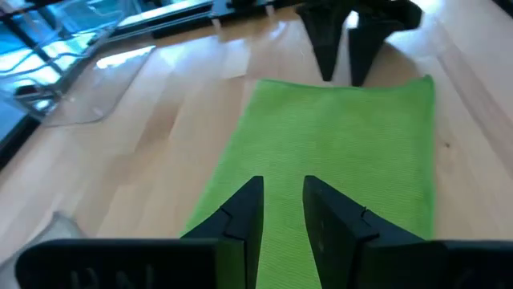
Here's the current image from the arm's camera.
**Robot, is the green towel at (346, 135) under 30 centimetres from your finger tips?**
yep

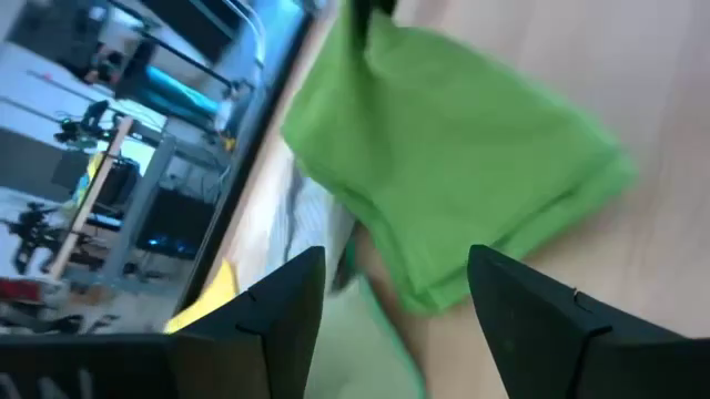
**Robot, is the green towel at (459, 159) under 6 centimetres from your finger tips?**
nope

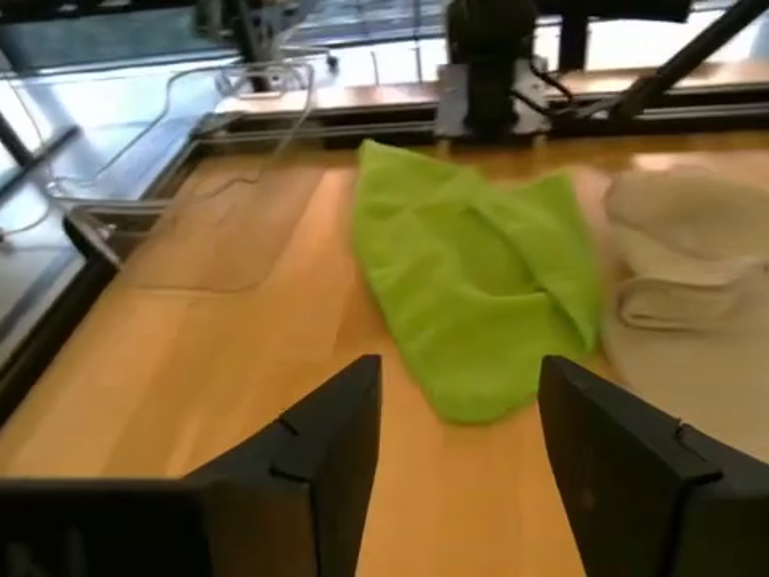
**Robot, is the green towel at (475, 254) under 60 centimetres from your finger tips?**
yep

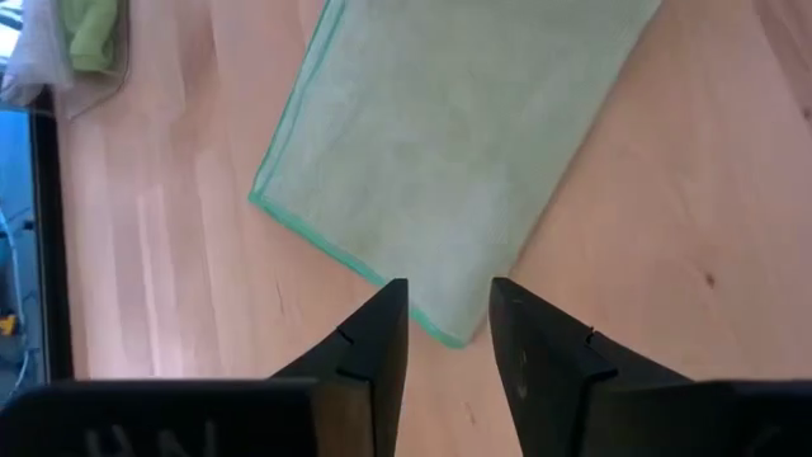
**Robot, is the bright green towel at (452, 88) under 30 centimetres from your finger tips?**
yep

